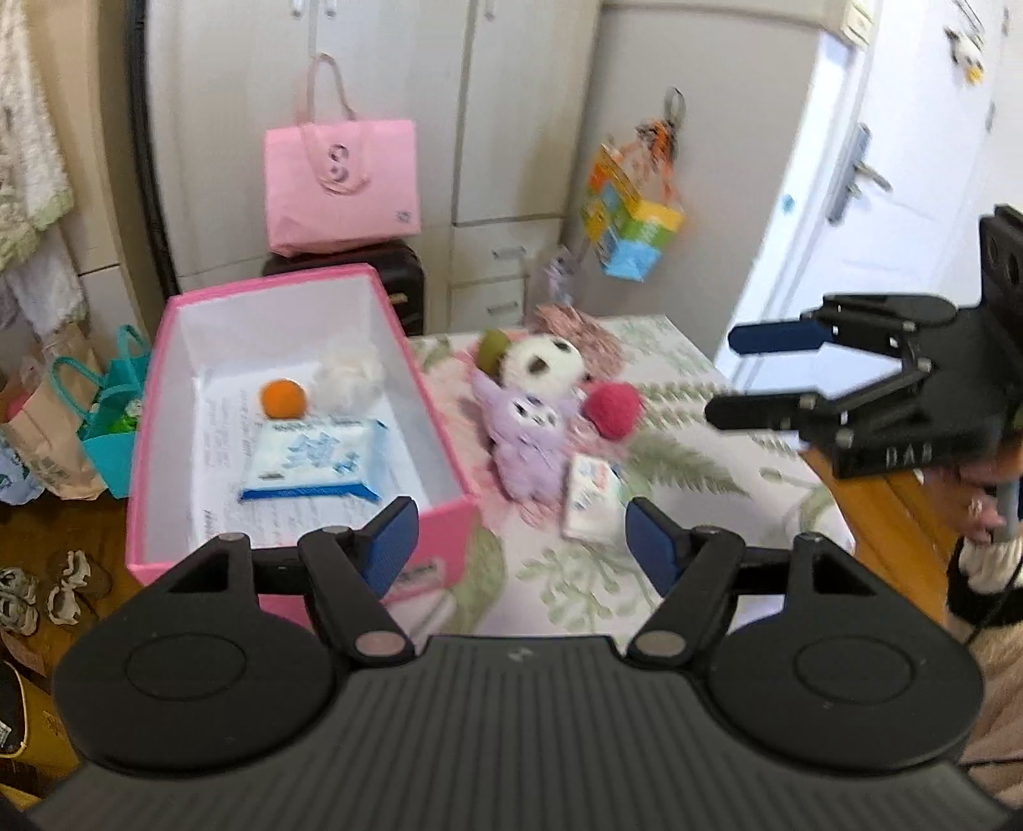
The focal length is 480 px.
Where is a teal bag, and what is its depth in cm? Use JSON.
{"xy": [108, 451], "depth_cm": 69.2}
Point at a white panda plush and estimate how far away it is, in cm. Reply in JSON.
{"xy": [545, 367], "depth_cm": 44.1}
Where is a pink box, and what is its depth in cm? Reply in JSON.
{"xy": [229, 339], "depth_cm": 40.9}
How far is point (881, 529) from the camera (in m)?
1.28
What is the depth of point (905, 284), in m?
1.01
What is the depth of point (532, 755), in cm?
4.2
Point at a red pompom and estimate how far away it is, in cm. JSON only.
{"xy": [612, 408], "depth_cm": 45.1}
